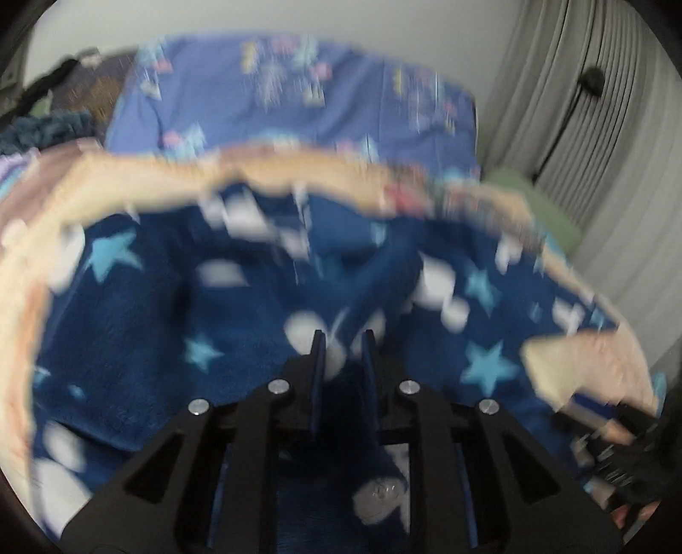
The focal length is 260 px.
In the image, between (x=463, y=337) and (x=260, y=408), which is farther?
(x=463, y=337)

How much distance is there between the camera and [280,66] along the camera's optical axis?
0.685 m

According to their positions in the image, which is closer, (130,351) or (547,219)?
(130,351)

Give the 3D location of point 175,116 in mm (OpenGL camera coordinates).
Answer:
(-543, 506, -618)

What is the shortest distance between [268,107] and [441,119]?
71.4 cm

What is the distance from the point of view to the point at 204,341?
16.2cm

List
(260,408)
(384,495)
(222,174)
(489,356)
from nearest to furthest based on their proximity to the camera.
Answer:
(260,408)
(384,495)
(489,356)
(222,174)

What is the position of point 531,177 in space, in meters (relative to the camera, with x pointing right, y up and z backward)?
(0.974, 0.481, -1.021)

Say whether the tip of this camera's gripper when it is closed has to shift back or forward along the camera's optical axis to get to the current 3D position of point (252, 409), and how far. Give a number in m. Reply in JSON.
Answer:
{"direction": "back", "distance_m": 0.064}

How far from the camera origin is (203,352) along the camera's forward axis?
156 mm

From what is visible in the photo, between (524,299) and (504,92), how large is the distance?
1.497 meters

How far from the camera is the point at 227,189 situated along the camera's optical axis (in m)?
0.267

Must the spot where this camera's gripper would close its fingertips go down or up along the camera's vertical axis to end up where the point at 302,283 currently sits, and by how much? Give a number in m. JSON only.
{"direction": "up", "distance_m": 0.025}

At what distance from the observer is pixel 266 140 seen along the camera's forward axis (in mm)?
572

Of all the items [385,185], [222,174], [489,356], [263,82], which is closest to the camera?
[489,356]

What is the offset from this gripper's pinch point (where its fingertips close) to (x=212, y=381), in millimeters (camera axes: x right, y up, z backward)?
(-81, -35, -10)

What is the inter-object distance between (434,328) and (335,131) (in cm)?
81.4

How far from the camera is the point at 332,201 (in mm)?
322

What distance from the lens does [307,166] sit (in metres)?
0.505

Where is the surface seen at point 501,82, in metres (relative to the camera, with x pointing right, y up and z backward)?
(0.943, 1.119, -1.027)

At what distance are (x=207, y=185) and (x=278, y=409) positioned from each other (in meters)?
0.493

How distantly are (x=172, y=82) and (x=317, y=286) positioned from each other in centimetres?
93.2

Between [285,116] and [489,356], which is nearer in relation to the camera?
[489,356]

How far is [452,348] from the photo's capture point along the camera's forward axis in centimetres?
21.8

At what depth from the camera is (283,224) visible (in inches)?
11.44

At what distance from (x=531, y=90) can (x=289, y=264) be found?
157.9cm

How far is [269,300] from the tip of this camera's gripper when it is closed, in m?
0.085
